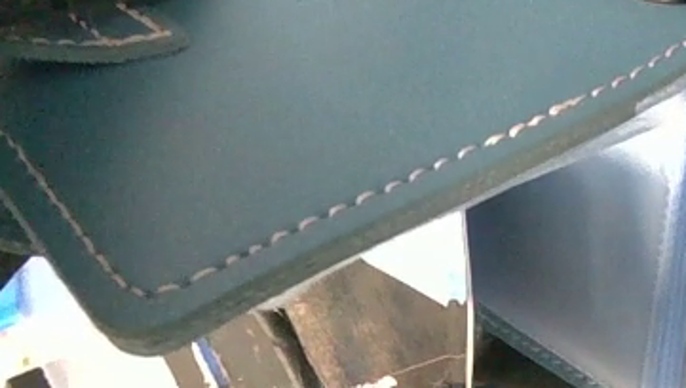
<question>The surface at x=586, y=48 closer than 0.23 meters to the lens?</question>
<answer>Yes</answer>
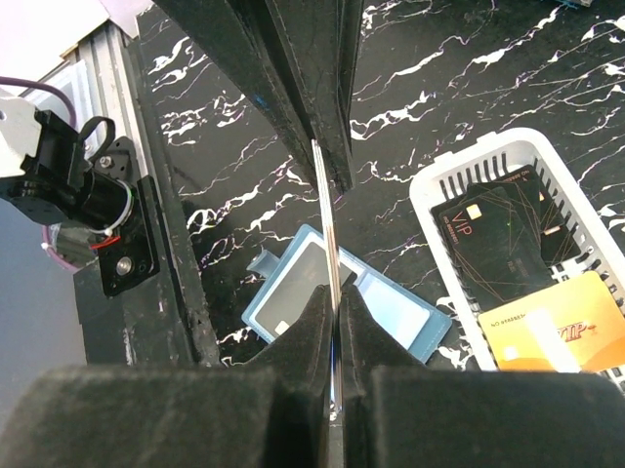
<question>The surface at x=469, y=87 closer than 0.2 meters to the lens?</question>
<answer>No</answer>
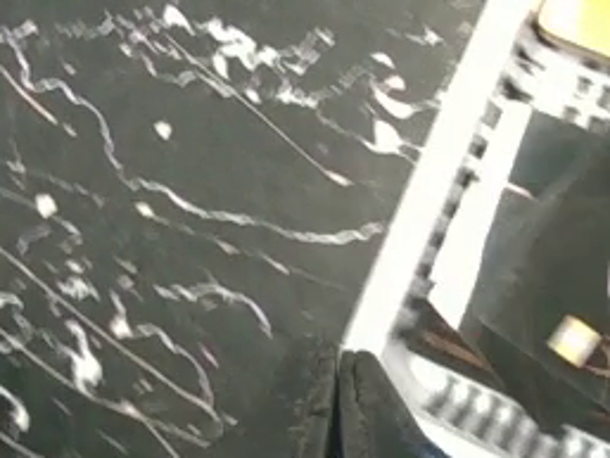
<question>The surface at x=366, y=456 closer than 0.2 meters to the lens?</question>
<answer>Yes</answer>
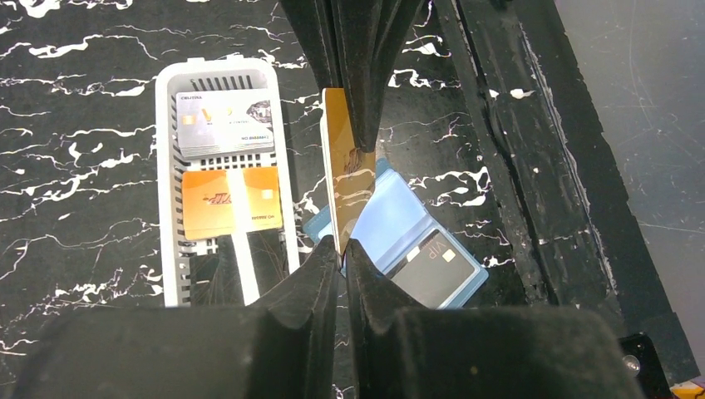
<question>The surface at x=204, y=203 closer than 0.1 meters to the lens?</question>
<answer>No</answer>
